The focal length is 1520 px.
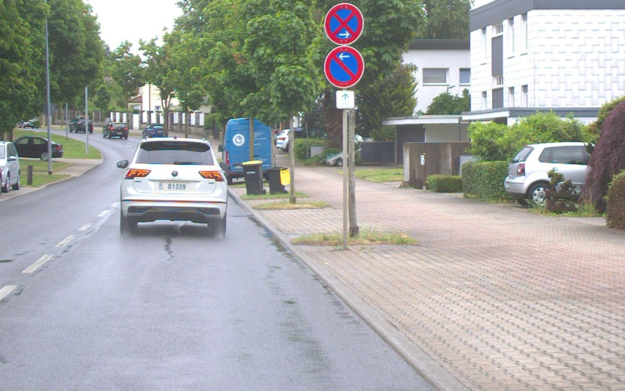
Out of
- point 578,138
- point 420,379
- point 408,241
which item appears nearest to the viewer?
point 420,379

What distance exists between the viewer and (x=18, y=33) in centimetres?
4317

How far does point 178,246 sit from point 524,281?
709cm

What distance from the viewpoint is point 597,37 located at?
56.9m

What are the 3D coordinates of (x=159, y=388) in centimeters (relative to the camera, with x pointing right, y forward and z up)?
(-94, 936, -118)

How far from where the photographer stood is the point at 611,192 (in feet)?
99.4

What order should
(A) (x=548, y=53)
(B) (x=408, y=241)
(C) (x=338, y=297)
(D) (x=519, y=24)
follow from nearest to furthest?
(C) (x=338, y=297), (B) (x=408, y=241), (A) (x=548, y=53), (D) (x=519, y=24)

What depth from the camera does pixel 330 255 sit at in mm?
19727

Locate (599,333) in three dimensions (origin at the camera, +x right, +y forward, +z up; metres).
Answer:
(2.13, 11.42, -1.02)

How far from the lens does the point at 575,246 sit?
20229 millimetres

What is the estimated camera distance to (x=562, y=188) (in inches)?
1242

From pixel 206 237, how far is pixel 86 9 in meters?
53.3

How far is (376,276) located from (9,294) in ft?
13.4

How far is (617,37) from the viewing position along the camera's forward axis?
57.0 meters

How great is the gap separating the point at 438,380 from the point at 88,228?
15842 mm

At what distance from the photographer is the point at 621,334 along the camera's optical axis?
37.0 feet

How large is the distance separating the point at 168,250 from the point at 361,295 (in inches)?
248

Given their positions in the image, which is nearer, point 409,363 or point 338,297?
point 409,363

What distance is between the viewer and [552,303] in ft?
44.7

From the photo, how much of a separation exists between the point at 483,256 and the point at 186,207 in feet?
22.6

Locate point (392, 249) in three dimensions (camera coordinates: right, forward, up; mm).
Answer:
(1074, 20514, -727)

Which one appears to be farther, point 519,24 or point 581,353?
point 519,24

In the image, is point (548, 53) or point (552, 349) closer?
point (552, 349)
